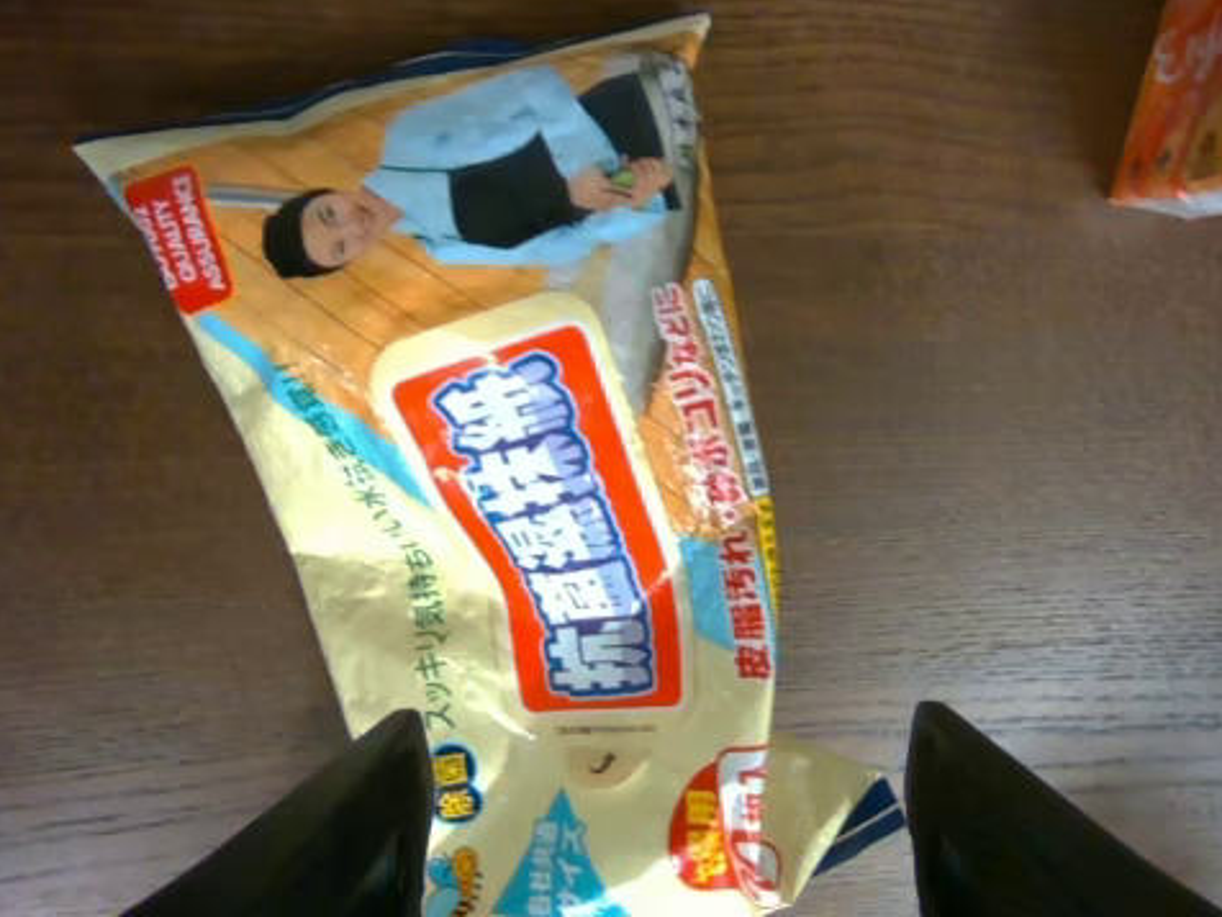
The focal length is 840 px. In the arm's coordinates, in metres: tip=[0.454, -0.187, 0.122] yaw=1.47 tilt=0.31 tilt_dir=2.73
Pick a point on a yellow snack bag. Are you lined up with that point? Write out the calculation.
Yellow snack bag: pixel (430, 235)
Going straight down, the gripper lands at: (630, 552)
Gap right in the image ≈ -0.040 m
Gap up in the image ≈ 0.065 m
Image right, in the arm's axes = (cos(yaw), sin(yaw)) = (cos(1.47), sin(1.47)) = (0.101, 0.995)
Image up, in the arm's axes = (-sin(yaw), cos(yaw)) = (-0.995, 0.101)
Move = gap right × image right + gap up × image up = -0.040 × (0.101, 0.995) + 0.065 × (-0.995, 0.101) = (-0.069, -0.033) m
Goal = tip + move = (0.454, -0.187) + (-0.069, -0.033) = (0.385, -0.220) m
Length of the move = √((-0.069)² + (-0.033)²) = 0.076 m
Lined up (within 0.02 m)? 0.076 ≥ 0.02, so no
